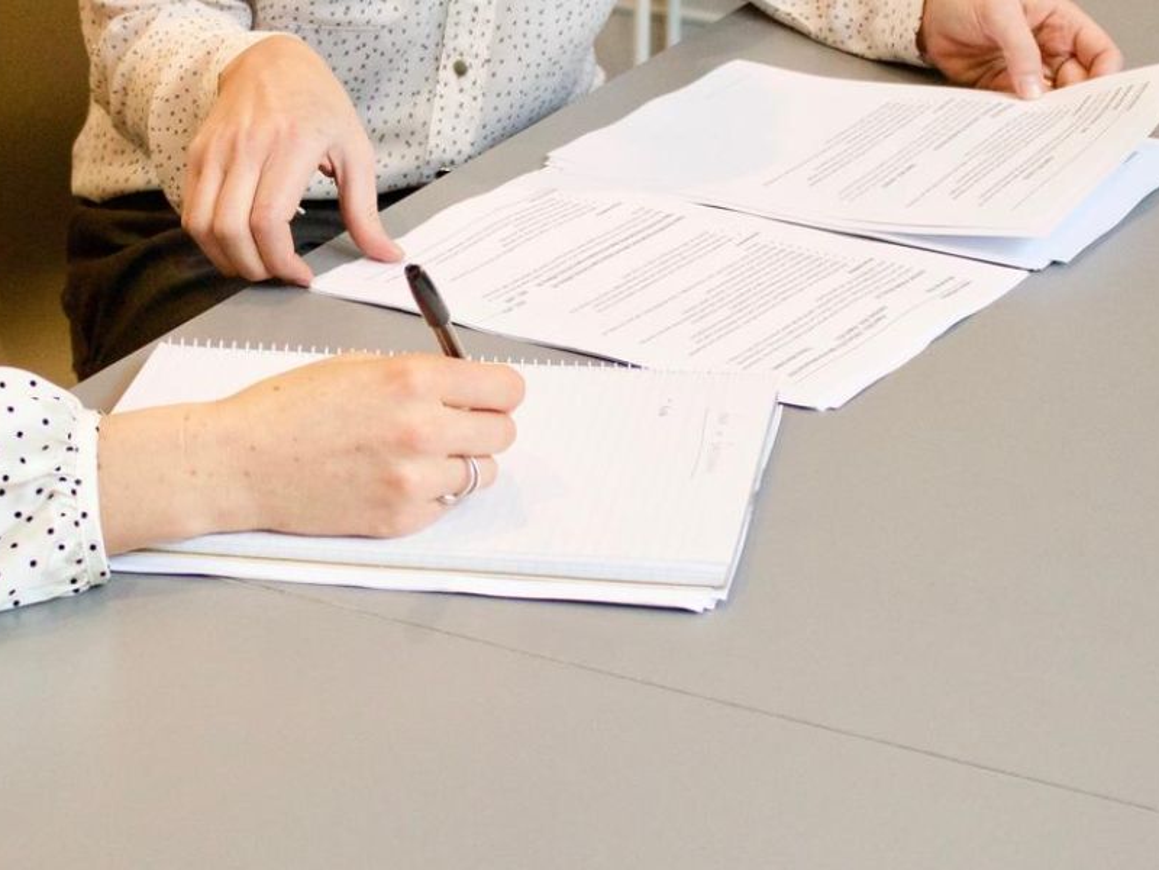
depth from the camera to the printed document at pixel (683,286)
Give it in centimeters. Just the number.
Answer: 130.5
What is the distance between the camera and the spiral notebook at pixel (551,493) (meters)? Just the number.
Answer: 1.127
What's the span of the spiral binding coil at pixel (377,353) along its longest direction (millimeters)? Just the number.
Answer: 205
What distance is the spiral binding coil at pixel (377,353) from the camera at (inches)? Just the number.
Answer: 49.6
